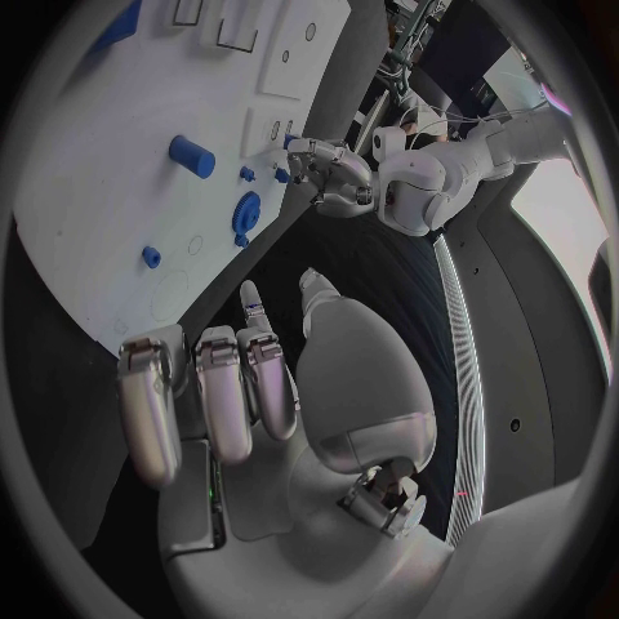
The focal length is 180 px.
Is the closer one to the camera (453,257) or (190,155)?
(190,155)

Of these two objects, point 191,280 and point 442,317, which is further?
point 442,317

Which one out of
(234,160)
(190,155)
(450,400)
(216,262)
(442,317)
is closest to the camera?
(190,155)

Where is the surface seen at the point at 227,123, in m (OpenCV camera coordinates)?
(-0.079, -0.152, 0.128)

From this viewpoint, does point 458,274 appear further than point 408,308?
Yes

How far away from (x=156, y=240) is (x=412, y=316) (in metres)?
1.42

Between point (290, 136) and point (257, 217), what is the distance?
123mm

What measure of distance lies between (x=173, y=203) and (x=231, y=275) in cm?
24.0

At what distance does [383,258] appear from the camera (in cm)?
134.1

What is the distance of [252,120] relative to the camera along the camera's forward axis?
0.15 meters

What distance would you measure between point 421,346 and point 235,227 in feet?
4.28

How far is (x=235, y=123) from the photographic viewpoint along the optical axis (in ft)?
0.45

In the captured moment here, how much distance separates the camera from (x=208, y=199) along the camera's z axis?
170 mm

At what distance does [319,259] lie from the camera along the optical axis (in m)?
1.02

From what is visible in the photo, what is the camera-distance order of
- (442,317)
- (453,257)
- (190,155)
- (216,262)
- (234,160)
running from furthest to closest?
1. (453,257)
2. (442,317)
3. (216,262)
4. (234,160)
5. (190,155)

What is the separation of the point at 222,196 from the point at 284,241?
81.5 centimetres

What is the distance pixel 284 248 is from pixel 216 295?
684mm

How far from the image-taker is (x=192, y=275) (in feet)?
0.71

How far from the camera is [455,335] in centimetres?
134.5

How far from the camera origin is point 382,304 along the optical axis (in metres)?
1.08

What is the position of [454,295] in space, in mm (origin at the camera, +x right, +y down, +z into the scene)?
(1760, -123, 1582)

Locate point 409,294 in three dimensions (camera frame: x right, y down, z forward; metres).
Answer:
(0.871, -0.096, 1.287)

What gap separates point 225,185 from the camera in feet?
0.60
